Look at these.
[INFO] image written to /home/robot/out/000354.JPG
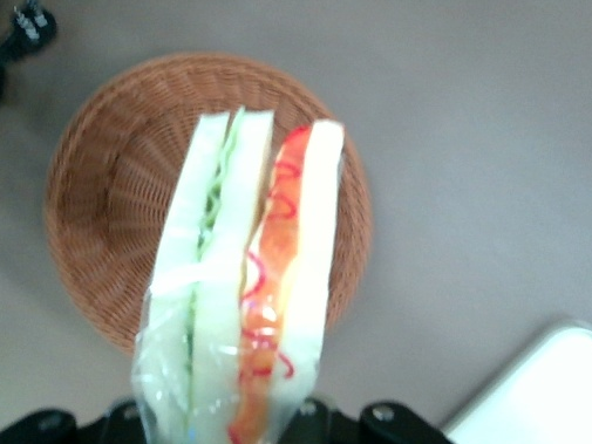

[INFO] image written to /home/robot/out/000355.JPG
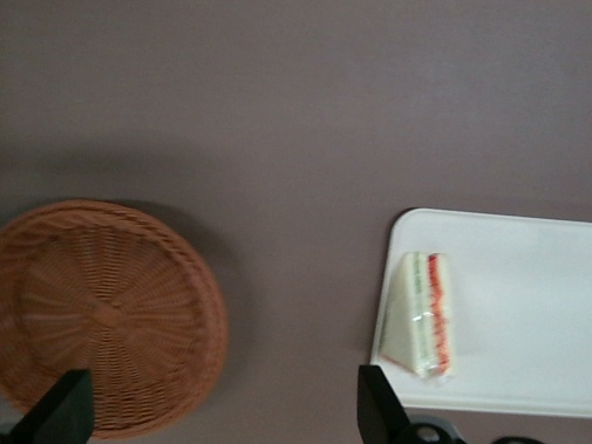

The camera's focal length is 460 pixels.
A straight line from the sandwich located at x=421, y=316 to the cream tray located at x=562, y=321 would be 0.198 metres long.
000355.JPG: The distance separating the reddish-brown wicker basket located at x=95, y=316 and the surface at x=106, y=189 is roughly 0.157 metres.
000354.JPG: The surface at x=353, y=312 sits 0.467 metres from the camera.
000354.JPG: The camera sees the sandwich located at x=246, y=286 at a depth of 0.125 metres.
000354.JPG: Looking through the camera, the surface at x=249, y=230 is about 0.135 metres away.
